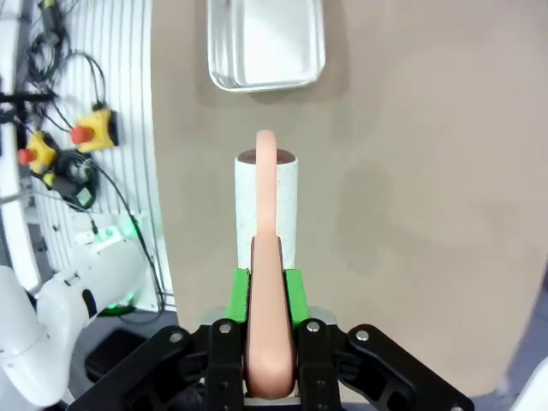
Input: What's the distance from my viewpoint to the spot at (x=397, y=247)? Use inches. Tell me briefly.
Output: Around 15.2 in.
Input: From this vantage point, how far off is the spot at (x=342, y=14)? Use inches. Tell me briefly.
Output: Somewhere near 12.7 in.
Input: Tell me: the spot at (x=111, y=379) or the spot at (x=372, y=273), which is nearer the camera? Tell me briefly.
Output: The spot at (x=111, y=379) is closer to the camera.
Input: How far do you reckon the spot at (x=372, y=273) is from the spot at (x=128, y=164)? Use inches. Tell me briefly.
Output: The distance is about 20.5 in.
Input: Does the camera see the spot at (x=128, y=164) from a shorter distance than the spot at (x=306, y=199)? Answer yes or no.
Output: No.
